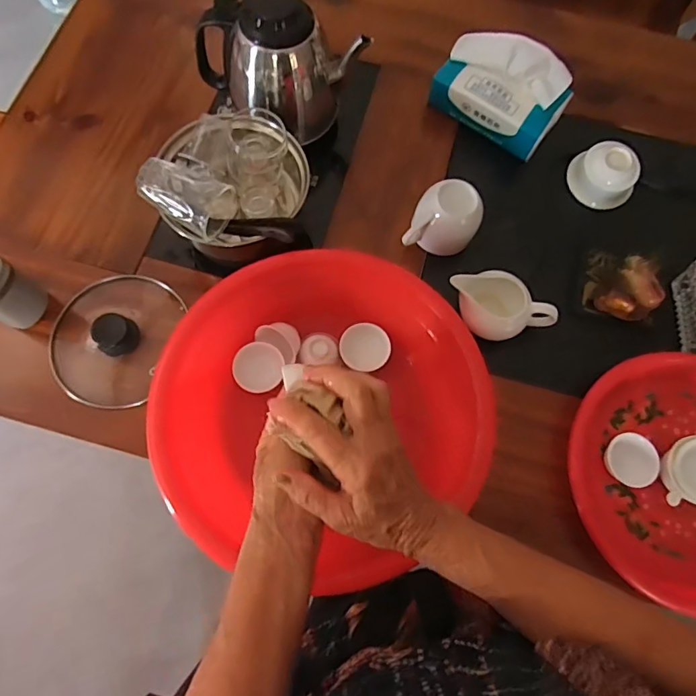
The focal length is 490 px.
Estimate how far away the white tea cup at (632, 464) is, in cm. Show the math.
Endpoints: (603, 460), (660, 460)
Real size ≈ 5.8 cm
Size in the image = 660 − 603 = 57 px
Depth = focal length × real size ÷ size in the image = 490 × 5.8 ÷ 57 = 49.9 cm
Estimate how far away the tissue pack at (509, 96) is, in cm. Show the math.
Endpoints: (450, 52), (559, 119)
Real size ≈ 16.1 cm
Size in the image = √((559 − 450)² + (119 − 52)²) = 128 px
Depth = focal length × real size ÷ size in the image = 490 × 16.1 ÷ 128 = 61.6 cm
